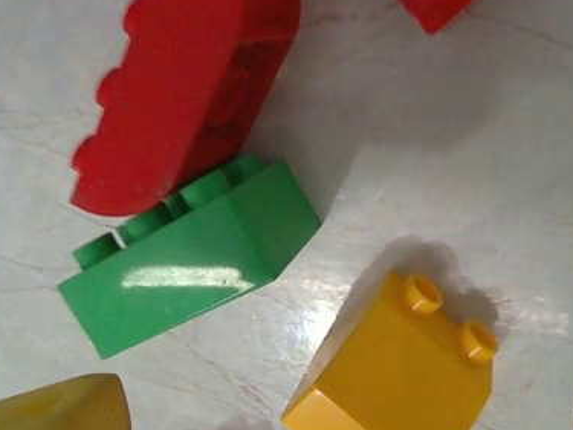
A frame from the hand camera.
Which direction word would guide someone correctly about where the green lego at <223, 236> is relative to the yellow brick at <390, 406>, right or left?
left

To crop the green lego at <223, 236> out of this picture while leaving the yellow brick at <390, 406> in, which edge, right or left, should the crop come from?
left

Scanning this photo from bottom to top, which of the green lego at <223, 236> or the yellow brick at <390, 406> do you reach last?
the green lego

